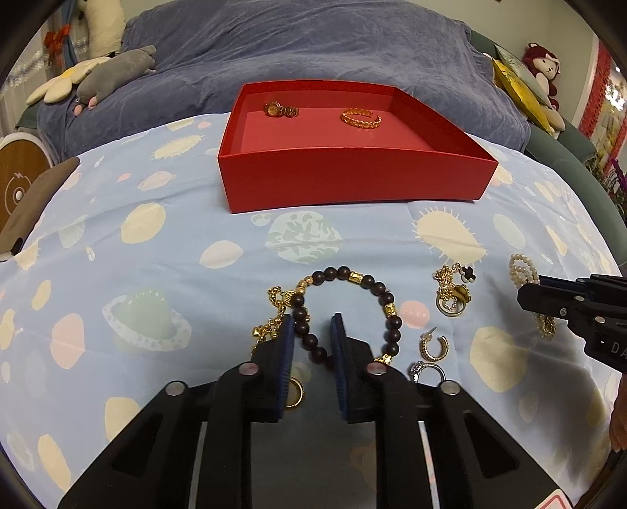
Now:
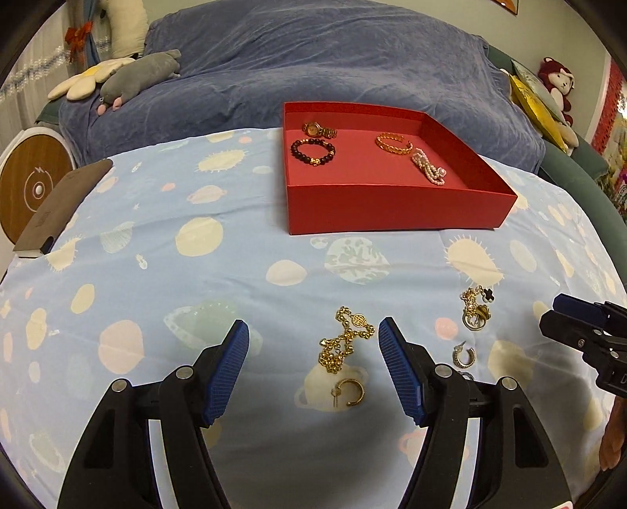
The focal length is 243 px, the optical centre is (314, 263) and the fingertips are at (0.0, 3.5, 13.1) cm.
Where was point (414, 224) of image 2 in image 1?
[374, 195]
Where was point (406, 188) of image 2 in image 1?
[360, 150]
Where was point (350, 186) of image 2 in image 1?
[291, 151]
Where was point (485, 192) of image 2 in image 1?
[457, 156]
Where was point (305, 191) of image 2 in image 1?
[239, 161]
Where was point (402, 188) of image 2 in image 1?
[355, 151]
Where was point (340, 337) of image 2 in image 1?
[271, 322]
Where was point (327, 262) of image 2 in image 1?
[269, 240]
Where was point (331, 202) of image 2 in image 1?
[269, 172]
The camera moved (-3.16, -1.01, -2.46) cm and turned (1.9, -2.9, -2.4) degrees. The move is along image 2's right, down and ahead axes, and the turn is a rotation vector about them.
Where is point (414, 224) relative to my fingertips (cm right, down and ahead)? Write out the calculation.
Match in image 1: (374, 195)
Lens distortion: too large to triangulate
Estimated depth ≈ 20.5 cm
Right of the camera ≈ 8.9 cm
Down from the camera ≈ -3.5 cm
Offset = (right, down, depth) - fingertips = (8.9, -3.5, 20.5) - (0.0, 3.5, 13.1) = (8.9, -7.0, 7.4) cm
Would the fingertips close on that exact spot? no
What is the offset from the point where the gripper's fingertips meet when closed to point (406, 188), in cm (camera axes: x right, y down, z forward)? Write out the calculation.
Match in image 1: (360, 150)
Lens distortion: too large to triangulate
Estimated depth ≈ 17.1 cm
Right of the camera ≈ 7.0 cm
Down from the camera ≈ -5.7 cm
Offset = (right, down, depth) - fingertips = (7.0, -5.7, 17.1) - (0.0, 3.5, 13.1) = (7.0, -9.2, 4.0) cm
Would the fingertips close on that exact spot? no
